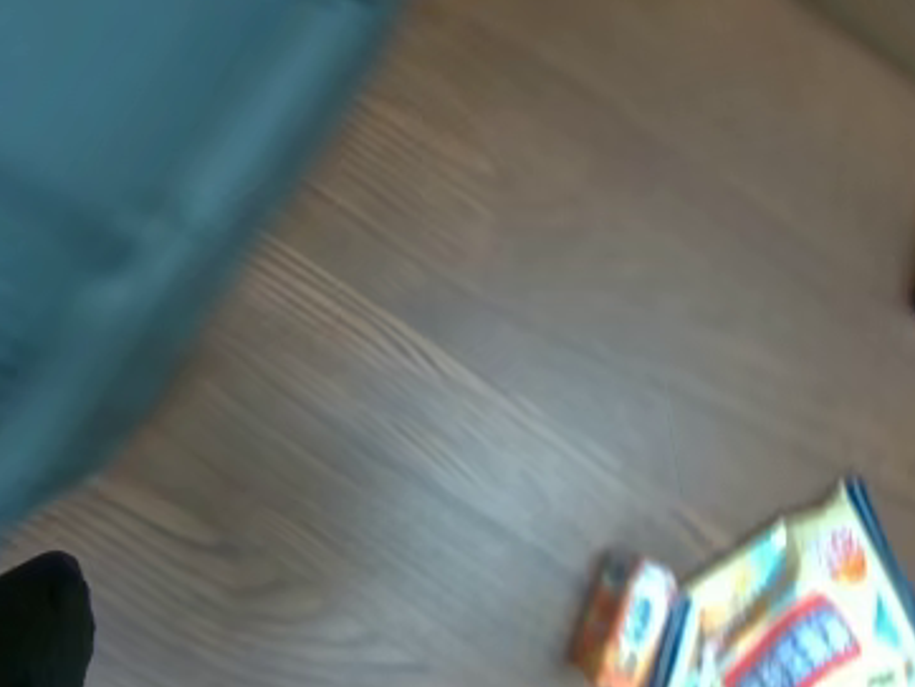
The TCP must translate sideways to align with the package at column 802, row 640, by 17.1 cm to the right.
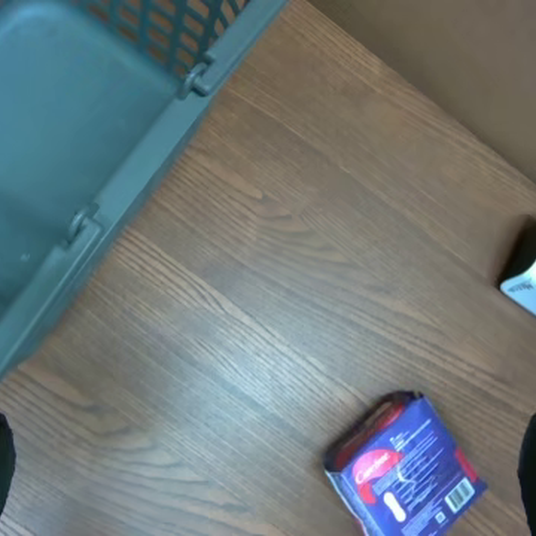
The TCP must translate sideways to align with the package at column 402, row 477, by 14.2 cm to the right.
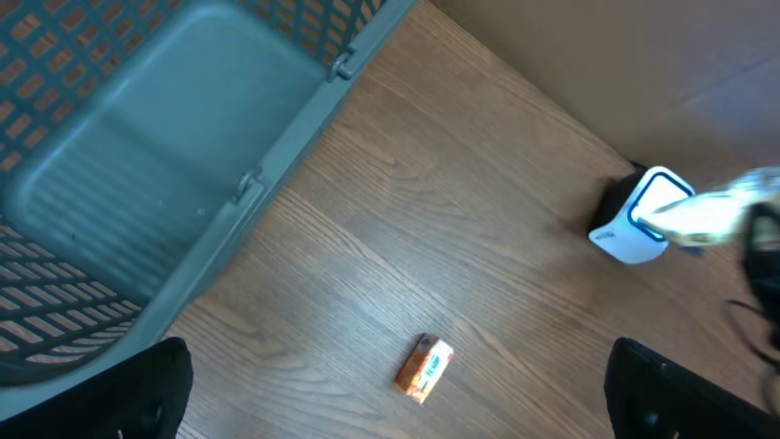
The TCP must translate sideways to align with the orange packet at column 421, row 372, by 3.4 cm to the right.
